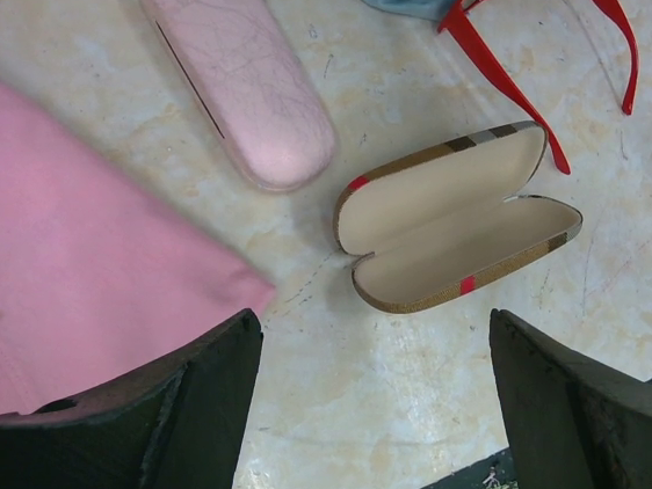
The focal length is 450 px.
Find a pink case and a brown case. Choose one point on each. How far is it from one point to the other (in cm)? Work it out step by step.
Pink case: at (225, 42), depth: about 24.7 cm
Brown case: at (437, 225), depth: about 31.4 cm
Difference across the image: about 15.8 cm
Depth difference = 31.4 - 24.7 = 6.7 cm
Distance = sqrt(difference across the image^2 + depth difference^2) = sqrt(15.8^2 + 6.7^2) = 17.2 cm
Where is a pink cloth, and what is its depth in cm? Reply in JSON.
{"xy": [109, 283], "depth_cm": 22.3}
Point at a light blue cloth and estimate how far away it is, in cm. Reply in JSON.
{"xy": [421, 7], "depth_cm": 32.5}
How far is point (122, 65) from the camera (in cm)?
26.4
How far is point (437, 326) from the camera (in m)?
0.30
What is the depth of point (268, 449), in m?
0.26
